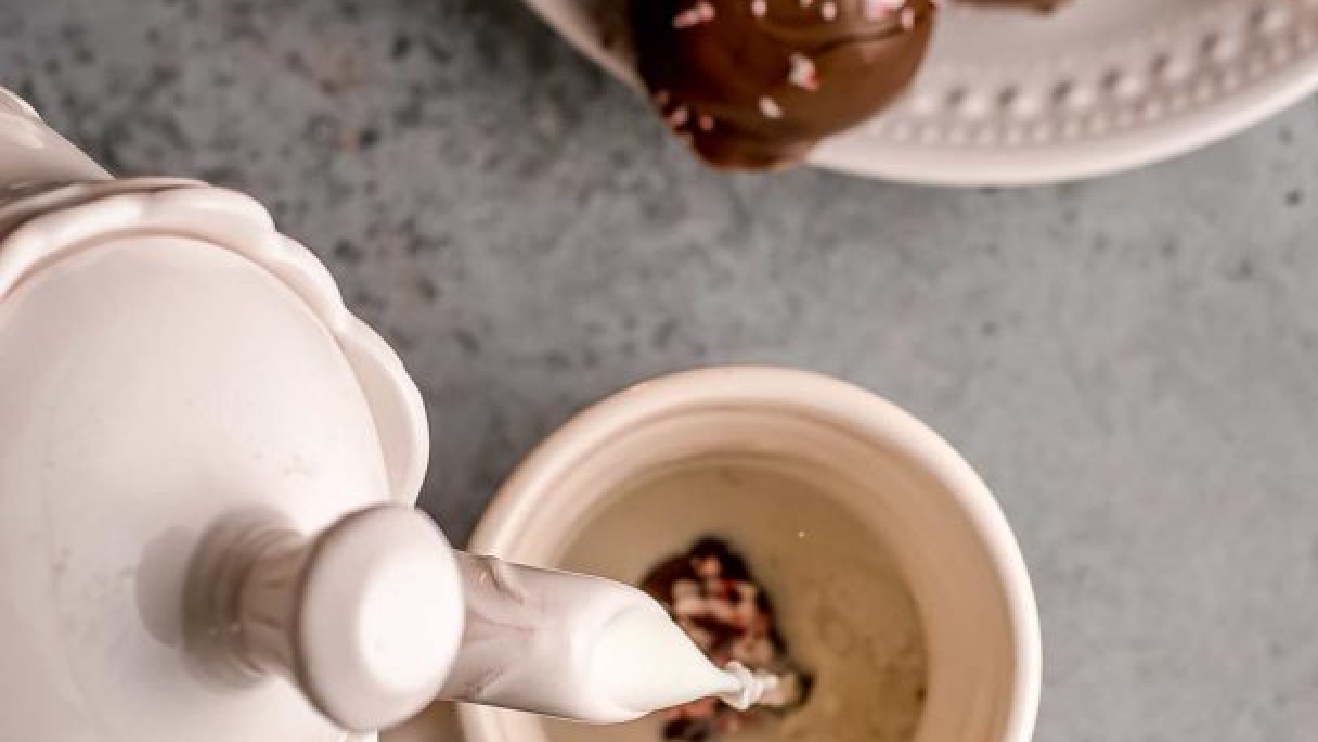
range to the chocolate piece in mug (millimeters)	541
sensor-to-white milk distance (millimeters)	546
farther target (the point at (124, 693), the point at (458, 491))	point at (458, 491)
